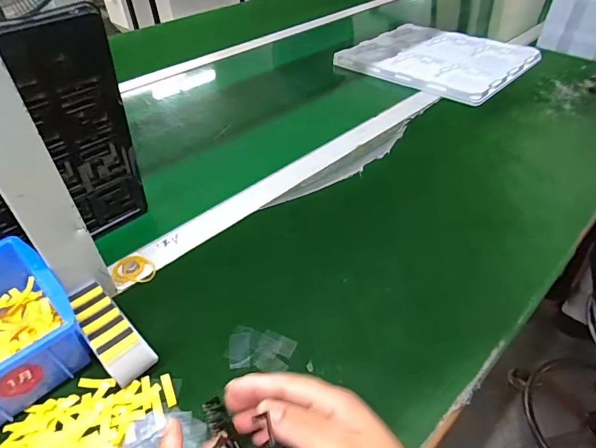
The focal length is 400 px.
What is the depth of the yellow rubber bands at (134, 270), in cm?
42.2
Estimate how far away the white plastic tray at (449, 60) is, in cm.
79.5
